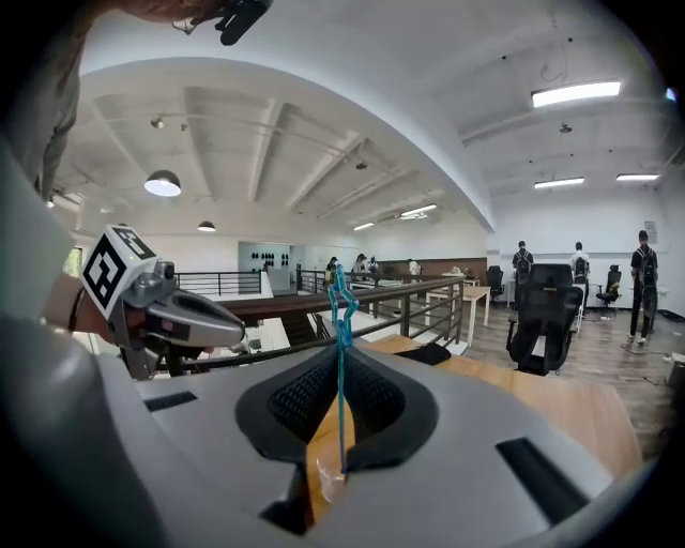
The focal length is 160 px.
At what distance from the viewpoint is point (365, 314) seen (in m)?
3.176

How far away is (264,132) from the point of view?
90.46 inches

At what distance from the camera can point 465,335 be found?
2.254m

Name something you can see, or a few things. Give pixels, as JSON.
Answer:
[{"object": "star stick", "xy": [340, 364]}]

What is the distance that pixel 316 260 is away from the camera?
6.792 meters

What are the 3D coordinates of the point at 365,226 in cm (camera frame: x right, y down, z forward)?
(86.4, -176.8, 624.7)

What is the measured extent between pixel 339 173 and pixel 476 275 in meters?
5.033

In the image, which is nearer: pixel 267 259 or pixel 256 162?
pixel 256 162

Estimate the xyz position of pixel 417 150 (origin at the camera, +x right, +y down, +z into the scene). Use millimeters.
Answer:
(636, -1035, 1127)

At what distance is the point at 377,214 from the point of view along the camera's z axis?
580.3cm

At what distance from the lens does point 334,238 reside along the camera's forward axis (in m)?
7.042

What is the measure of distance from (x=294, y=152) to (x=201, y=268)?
16.368 ft

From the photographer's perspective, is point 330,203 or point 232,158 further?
point 330,203

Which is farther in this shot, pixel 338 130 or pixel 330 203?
pixel 330 203

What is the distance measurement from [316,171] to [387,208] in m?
2.786

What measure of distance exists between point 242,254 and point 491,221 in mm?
8434

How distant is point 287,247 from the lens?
687.4 cm

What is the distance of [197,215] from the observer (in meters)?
4.367
